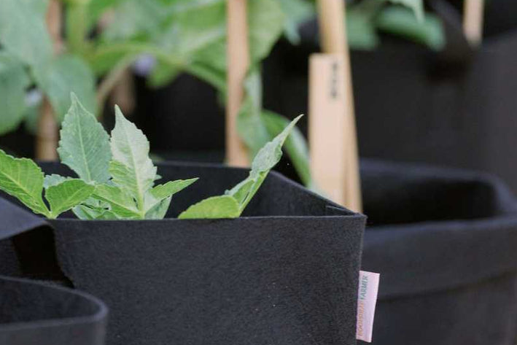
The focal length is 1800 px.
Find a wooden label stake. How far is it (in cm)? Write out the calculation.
Location: (328, 123)
Edges: (326, 53), (334, 200)
Apparent size = sqrt((334 - 326)**2 + (200 - 53)**2) = 147 px
Real size ~ 10.2 cm
Distance from the camera = focal length * real size / apparent size = 1800 * 10.2 / 147 = 124.9 cm
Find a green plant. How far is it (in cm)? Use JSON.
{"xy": [109, 173], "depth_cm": 105.0}
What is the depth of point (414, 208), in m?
1.358
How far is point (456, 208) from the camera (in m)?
1.344
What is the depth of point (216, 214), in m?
0.989
